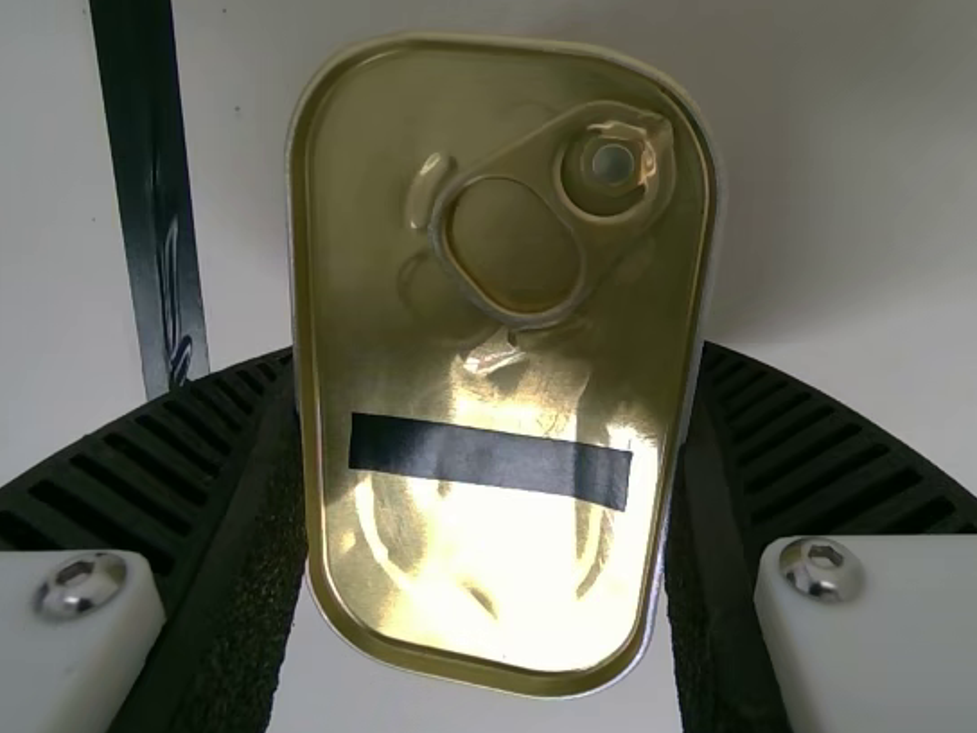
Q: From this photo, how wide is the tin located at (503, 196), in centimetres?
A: 5.8 centimetres, roughly.
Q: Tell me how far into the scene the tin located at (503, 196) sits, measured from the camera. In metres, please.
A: Its depth is about 0.092 metres.
